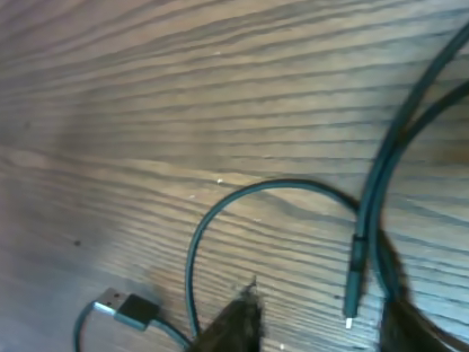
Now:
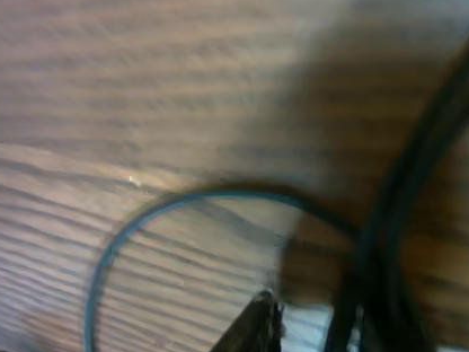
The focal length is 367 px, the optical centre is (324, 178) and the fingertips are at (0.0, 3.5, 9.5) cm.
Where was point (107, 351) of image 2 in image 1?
[199, 294]
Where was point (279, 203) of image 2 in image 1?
[308, 191]
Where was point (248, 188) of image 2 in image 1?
[289, 183]
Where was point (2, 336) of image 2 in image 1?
[132, 286]
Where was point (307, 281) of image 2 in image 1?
[330, 241]
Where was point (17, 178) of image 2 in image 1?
[146, 181]
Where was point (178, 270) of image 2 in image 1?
[246, 236]
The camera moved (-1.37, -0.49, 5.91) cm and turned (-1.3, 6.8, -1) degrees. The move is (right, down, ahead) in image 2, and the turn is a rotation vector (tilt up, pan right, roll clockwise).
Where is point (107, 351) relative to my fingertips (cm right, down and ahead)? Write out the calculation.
In image 1: (199, 294)
Lens distortion: small
With the camera's turn undone = (199, 294) rotated by (1.3, -6.8, 1) degrees = (147, 288)
Parallax in y = 288 − 351 = -63 px
Pixels from centre = 288 − 178 = 110 px
Depth = (focal length × move down − pixels from centre × move ahead) / parallax = (367 × (-0.49) − 110 × 5.91) / (-63) = (-179.83 − 650.1) / (-63) = -829.93 / (-63) = 13.2 cm
Right of the camera = (x − centre x) × depth / focal length = (107 − 324) × 13.2 / 367 = -7.8 cm
Down from the camera = (y − centre y) × depth / focal length = (351 − 178) × 13.2 / 367 = 6.2 cm
From the fingertips = (right, down, depth) − fingertips = (-7.8, 6.2, 13.2) − (0.0, 3.5, 9.5) = (-7.8, 2.7, 3.7) cm
Between the fingers? no
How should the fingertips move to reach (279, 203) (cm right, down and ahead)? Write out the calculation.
In image 1: (308, 191)
Lens distortion: small
With the camera's turn undone = (308, 191) rotated by (1.3, -6.8, 1) degrees = (264, 182)
Parallax in y = 182 − 203 = -21 px
Pixels from centre = 182 − 178 = 4 px
Depth = (focal length × move down − pixels from centre × move ahead) / parallax = (367 × (-0.49) − 4 × 5.91) / (-21) = (-179.83 − 23.64) / (-21) = -203.47 / (-21) = 9.7 cm
Right of the camera = (x − centre x) × depth / focal length = (279 − 324) × 9.7 / 367 = -1.2 cm
Down from the camera = (y − centre y) × depth / focal length = (203 − 178) × 9.7 / 367 = 0.7 cm
From the fingertips = (right, down, depth) − fingertips = (-1.2, 0.7, 9.7) − (0.0, 3.5, 9.5) = (-1.2, -2.8, 0.2) cm
Between the fingers? no
